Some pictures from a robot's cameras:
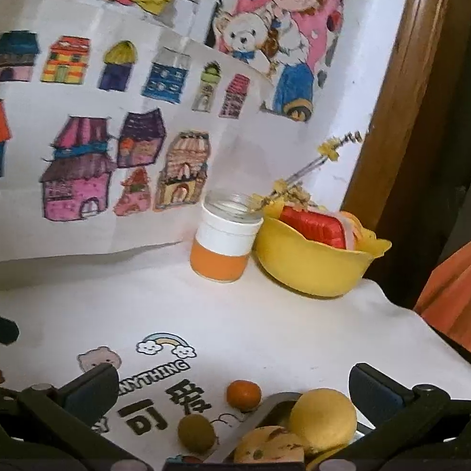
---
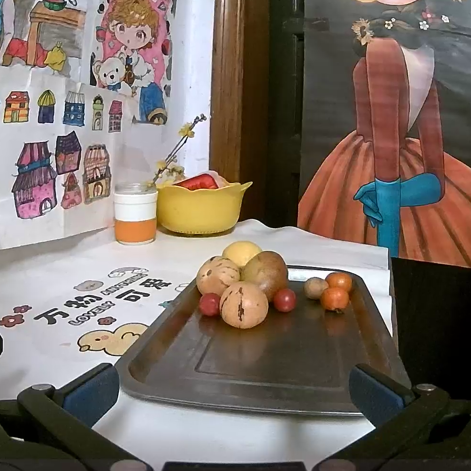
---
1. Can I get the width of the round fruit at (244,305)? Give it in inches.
1.7 inches
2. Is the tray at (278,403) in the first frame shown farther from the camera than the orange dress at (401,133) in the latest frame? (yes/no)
no
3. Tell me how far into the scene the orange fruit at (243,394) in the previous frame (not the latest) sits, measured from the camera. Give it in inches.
11.0 inches
